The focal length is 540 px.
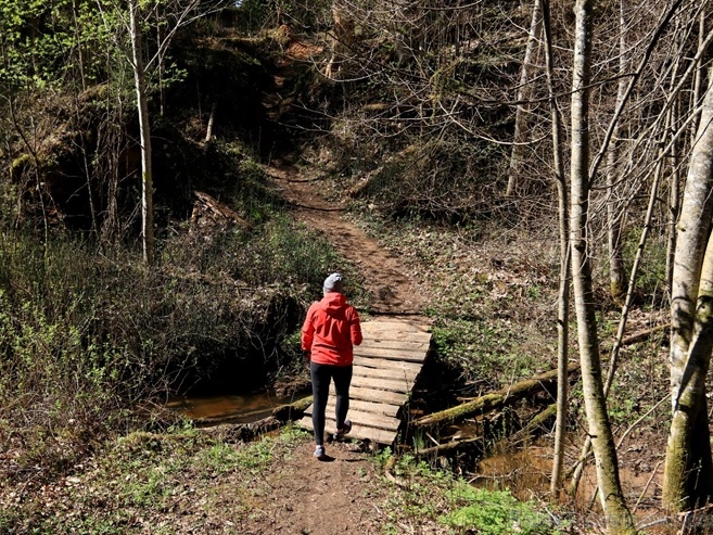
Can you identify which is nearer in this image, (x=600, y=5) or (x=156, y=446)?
(x=156, y=446)

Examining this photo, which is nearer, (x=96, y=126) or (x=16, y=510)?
(x=16, y=510)

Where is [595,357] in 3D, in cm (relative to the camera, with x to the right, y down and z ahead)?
(200, 76, 451)

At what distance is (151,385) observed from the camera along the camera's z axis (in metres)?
8.97

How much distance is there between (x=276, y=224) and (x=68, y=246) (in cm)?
556

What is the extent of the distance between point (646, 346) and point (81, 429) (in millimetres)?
8361

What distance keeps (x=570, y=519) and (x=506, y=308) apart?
6.62 metres

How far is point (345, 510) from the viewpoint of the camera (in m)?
5.06

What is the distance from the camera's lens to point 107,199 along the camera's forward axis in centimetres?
1188

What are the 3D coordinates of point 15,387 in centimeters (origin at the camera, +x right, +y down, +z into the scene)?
(-420, 148, 655)

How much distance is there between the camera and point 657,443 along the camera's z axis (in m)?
7.16

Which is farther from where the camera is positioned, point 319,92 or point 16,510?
point 319,92

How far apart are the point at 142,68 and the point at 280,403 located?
21.1 feet

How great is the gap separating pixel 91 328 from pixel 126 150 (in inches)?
224

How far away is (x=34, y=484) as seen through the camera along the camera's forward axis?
5.19m

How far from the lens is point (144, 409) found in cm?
740

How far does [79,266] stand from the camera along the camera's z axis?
29.7 ft

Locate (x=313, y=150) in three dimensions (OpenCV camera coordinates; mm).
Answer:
(-1698, -4580, 20904)

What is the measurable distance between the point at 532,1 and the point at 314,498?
14.7 metres

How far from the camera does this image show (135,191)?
12.8m

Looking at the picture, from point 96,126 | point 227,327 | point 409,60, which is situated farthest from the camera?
point 409,60

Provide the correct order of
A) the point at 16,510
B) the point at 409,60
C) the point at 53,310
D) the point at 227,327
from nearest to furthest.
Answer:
the point at 16,510
the point at 53,310
the point at 227,327
the point at 409,60

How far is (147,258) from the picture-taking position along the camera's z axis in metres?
10.1
